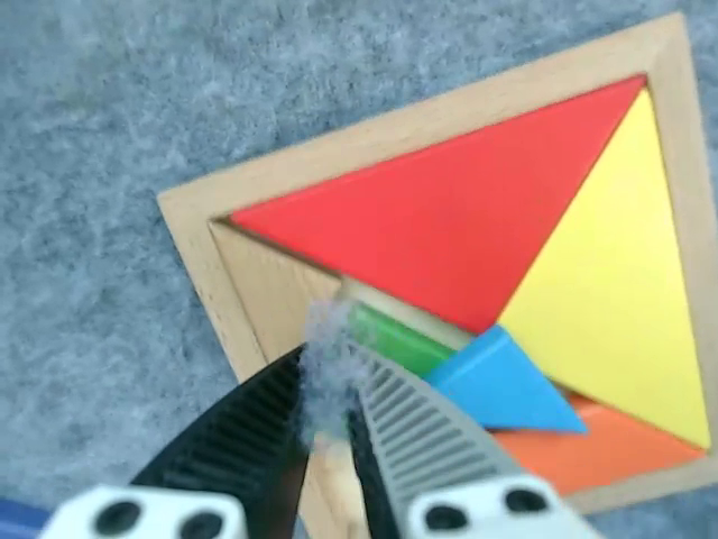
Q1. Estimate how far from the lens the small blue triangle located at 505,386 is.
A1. Depth: 12.0 centimetres.

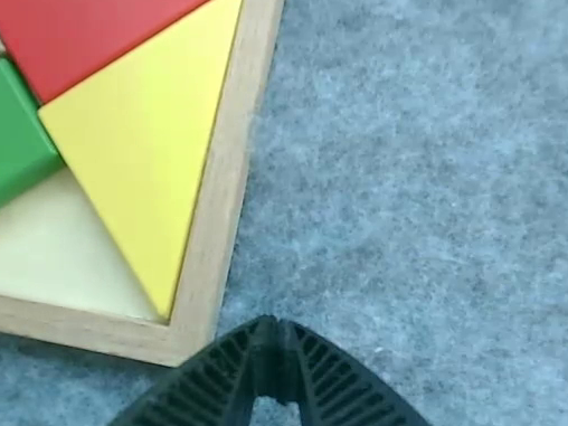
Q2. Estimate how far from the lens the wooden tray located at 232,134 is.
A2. Depth: 13.7 centimetres.

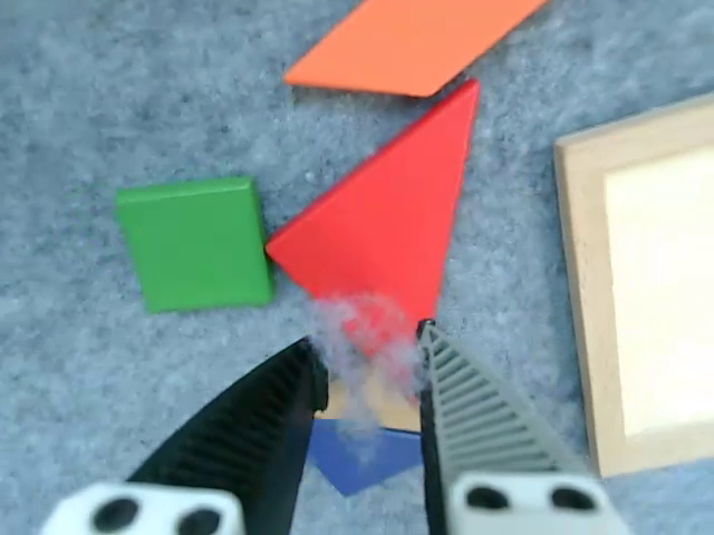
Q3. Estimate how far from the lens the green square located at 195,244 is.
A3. Depth: 13.1 centimetres.

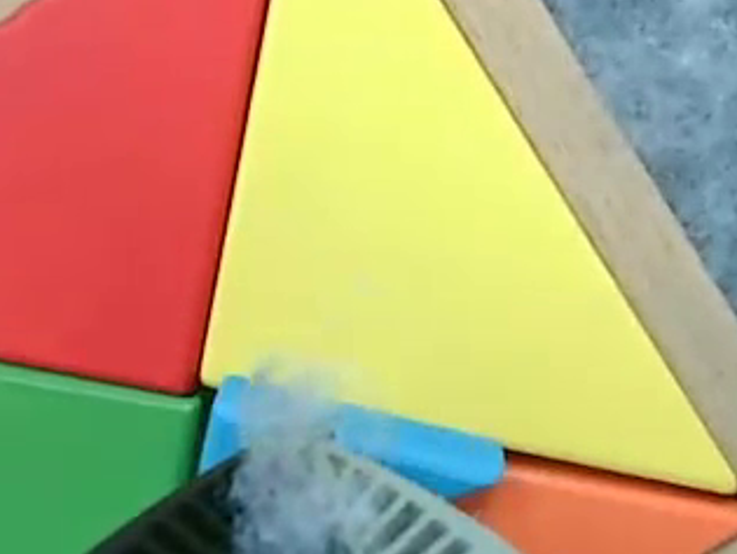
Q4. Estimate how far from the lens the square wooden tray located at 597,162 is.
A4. Depth: 12.4 centimetres.

